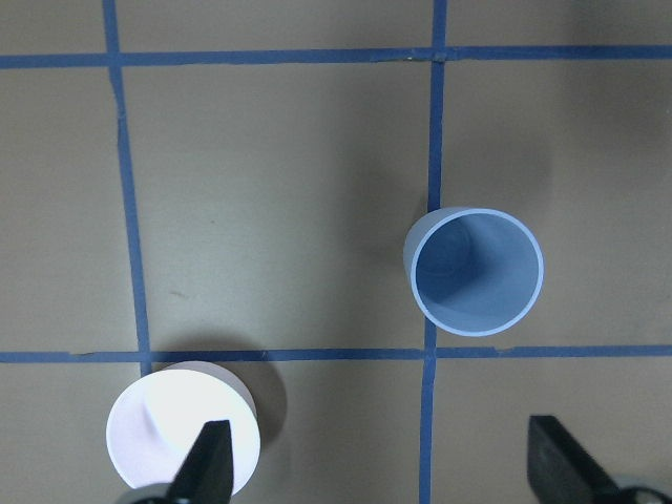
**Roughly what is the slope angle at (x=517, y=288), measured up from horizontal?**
~82°

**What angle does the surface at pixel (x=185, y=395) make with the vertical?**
~87°

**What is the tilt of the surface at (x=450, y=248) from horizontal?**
~3°

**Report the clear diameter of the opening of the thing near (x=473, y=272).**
~7.1 centimetres

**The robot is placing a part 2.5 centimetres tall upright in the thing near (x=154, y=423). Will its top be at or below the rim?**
yes

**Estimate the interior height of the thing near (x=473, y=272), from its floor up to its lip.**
~10.2 centimetres

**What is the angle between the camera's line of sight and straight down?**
~11°

